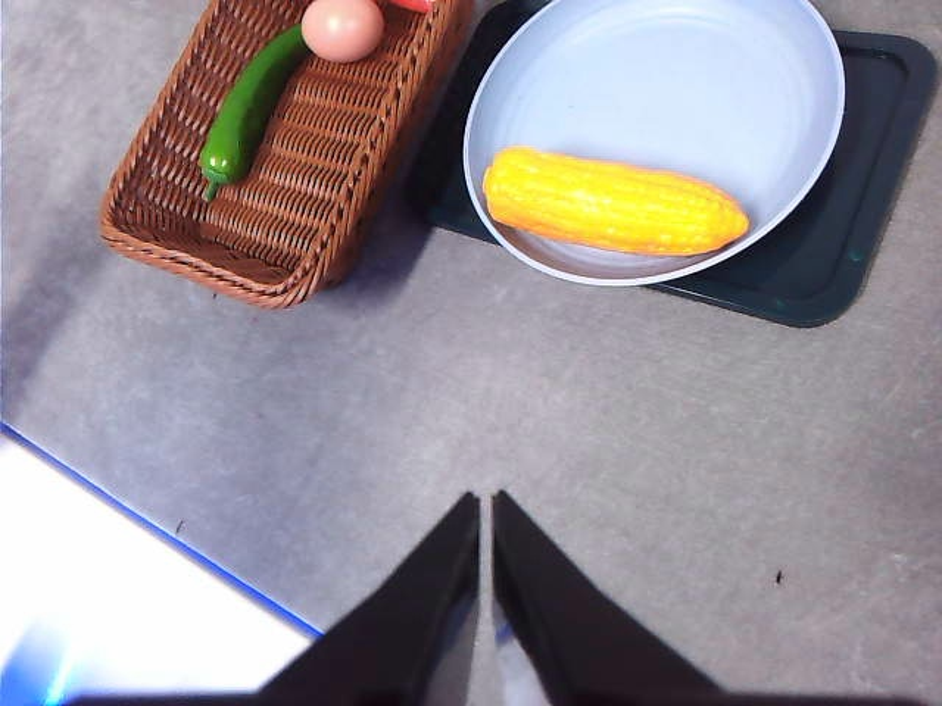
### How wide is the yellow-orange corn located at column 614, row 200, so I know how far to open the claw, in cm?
Approx. 4.3 cm.

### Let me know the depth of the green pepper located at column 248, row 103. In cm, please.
Approx. 46.9 cm.

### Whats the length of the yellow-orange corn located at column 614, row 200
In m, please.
Approx. 0.137 m.

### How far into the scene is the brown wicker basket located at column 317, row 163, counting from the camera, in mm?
Approx. 456 mm.

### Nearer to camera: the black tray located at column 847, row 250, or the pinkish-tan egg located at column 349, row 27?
The black tray.

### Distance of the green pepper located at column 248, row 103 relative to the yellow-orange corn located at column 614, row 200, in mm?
Approx. 287 mm.

